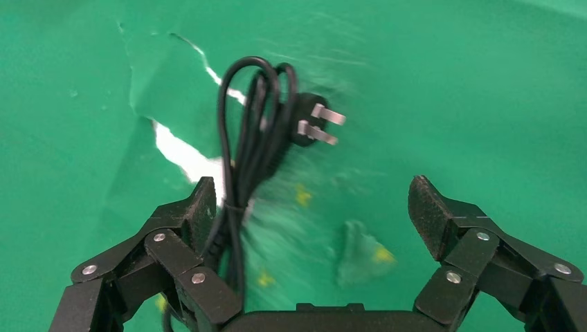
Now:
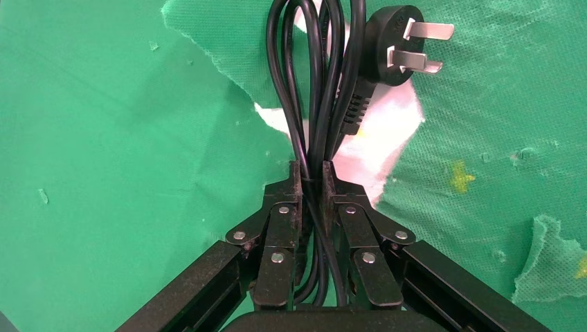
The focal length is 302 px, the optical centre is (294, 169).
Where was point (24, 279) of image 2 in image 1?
out of view
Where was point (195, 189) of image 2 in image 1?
[104, 213]
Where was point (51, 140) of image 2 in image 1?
out of view
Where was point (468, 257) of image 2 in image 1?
[311, 254]
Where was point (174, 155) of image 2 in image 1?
[86, 185]
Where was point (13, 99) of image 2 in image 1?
out of view
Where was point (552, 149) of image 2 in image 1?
[354, 174]
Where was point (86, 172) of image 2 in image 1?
out of view
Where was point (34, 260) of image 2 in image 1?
out of view
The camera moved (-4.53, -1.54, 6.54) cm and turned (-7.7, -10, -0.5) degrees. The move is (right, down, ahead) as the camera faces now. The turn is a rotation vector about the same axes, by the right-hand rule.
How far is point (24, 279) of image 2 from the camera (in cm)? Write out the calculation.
Same point in image 1: out of view, so can't triangulate
Estimated depth: about 32.4 cm
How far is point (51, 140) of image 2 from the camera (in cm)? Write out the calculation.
Same point in image 1: out of view, so can't triangulate
Estimated depth: about 27.5 cm
